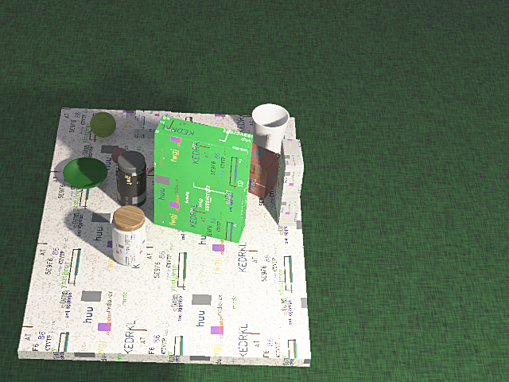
The distance between the lens and the surface at (5, 316) is 3.24 metres.
Looking through the camera, the jar at pixel (129, 235) is about 2.22 metres away.
The distance separating the box at pixel (289, 182) and the jar at pixel (129, 235) is roughly 0.37 metres.
Measured from the camera, the closer of the box at pixel (289, 182) and the surface at (468, 149) is the box at pixel (289, 182).
